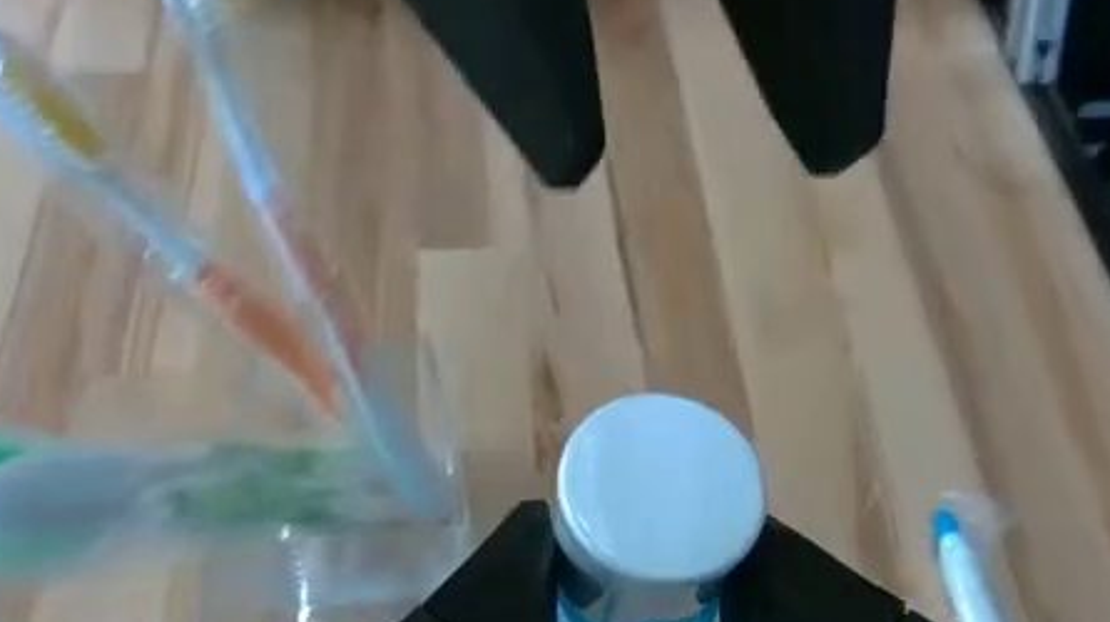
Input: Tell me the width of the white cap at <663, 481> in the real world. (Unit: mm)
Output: 23 mm
